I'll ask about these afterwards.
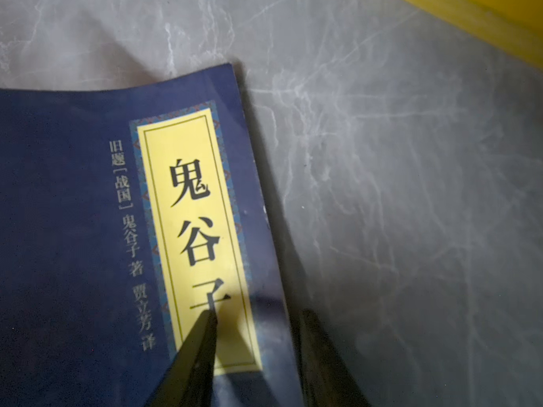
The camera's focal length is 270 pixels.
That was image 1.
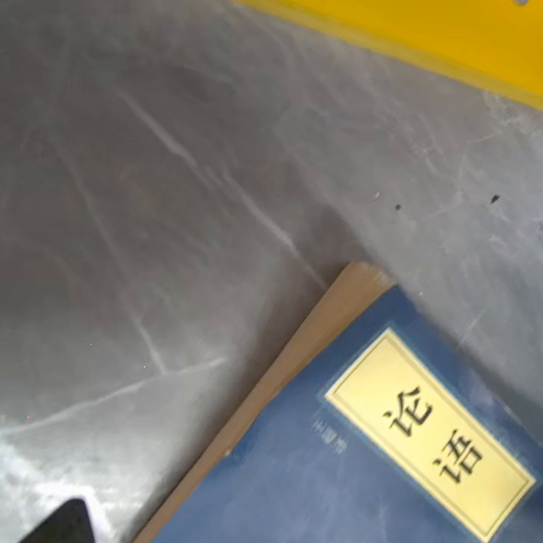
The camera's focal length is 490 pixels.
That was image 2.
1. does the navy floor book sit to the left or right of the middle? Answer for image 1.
left
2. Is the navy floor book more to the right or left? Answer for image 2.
right
